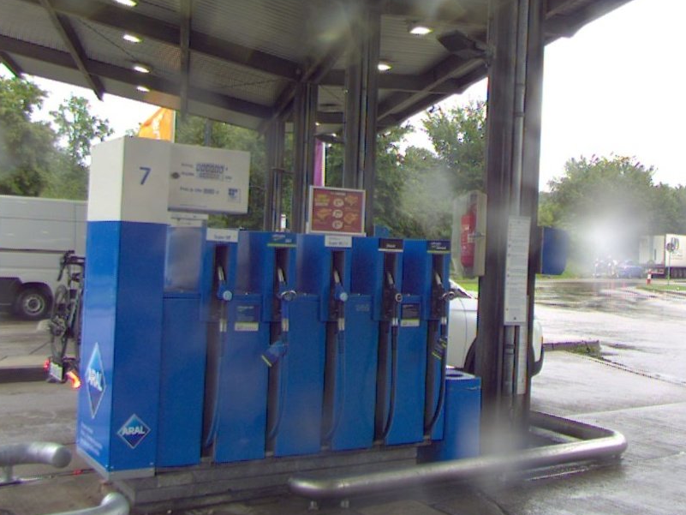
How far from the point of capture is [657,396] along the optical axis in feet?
28.1

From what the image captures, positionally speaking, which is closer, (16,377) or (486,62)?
(486,62)

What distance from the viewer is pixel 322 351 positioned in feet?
17.6

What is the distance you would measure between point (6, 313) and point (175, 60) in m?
6.21

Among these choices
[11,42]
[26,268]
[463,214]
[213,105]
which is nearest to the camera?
[463,214]

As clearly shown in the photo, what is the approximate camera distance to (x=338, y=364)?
17.5ft

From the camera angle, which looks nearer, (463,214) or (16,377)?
(463,214)

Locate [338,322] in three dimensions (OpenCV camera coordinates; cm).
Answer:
(-2, 40, 538)

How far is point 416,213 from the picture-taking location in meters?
59.1

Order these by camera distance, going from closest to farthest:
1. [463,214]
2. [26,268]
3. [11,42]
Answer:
[463,214], [26,268], [11,42]

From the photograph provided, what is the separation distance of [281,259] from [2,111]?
39.7 meters

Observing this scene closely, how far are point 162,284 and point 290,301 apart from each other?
77 cm

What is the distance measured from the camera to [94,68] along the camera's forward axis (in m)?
21.1

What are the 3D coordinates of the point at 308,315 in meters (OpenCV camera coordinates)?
(-0.21, 0.35, 5.25)

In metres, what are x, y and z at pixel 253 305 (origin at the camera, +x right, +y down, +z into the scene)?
(-0.54, 0.27, 5.07)

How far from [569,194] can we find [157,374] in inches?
2945

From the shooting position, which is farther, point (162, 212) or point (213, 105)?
point (213, 105)

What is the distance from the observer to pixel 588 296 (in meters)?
69.4

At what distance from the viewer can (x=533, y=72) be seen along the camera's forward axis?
6.54 m

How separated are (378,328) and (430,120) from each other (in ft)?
196

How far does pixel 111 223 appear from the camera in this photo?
4.60 m

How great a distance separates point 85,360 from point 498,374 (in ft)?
10.1

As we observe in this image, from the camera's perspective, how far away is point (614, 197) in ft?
245
